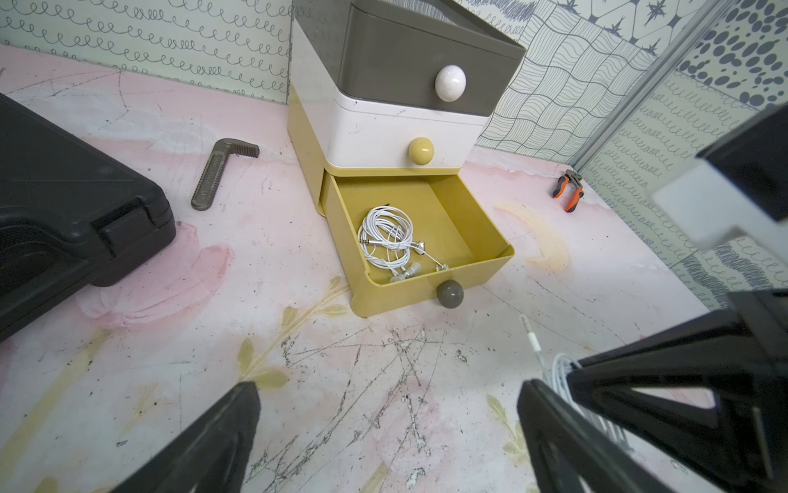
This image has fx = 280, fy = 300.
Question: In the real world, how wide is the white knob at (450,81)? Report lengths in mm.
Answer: 28 mm.

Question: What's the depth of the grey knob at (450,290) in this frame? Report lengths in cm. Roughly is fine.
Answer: 29 cm.

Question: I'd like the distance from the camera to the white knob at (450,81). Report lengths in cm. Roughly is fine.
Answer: 25 cm.

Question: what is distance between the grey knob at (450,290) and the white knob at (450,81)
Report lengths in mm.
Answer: 189 mm.

